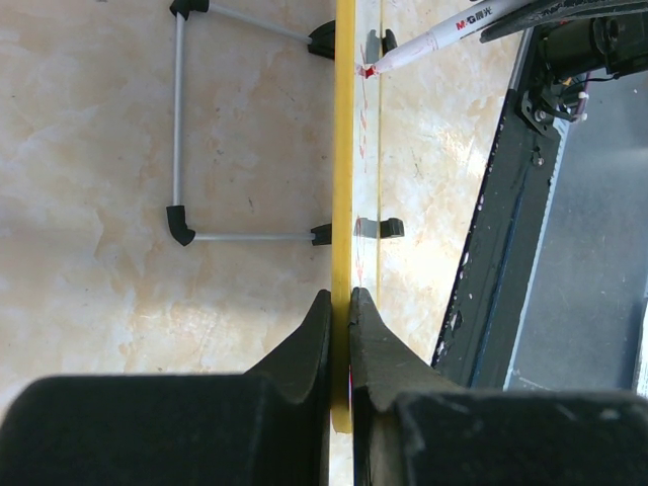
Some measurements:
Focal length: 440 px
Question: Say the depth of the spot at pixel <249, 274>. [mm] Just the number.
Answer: 308

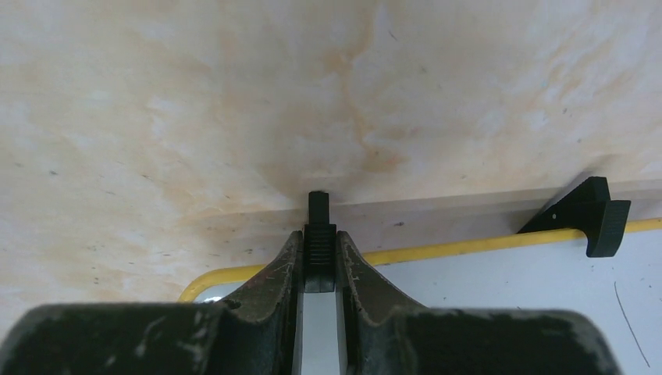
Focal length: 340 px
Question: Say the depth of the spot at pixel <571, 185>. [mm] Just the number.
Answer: 188

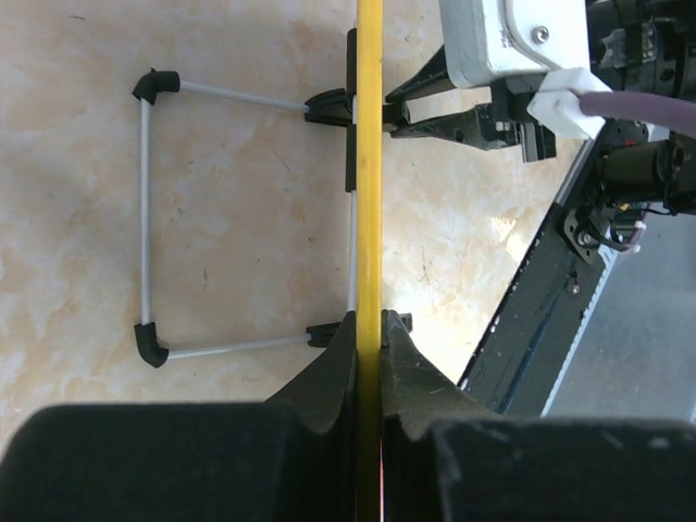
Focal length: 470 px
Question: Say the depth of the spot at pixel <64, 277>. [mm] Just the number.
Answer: 241

